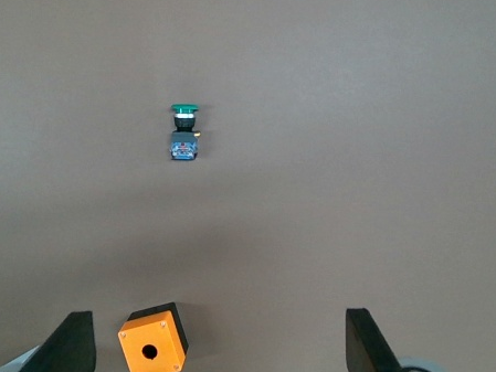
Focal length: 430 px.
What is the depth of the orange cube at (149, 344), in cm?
60.1
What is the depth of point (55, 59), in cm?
62.6
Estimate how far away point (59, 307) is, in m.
0.666
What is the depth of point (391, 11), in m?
0.602
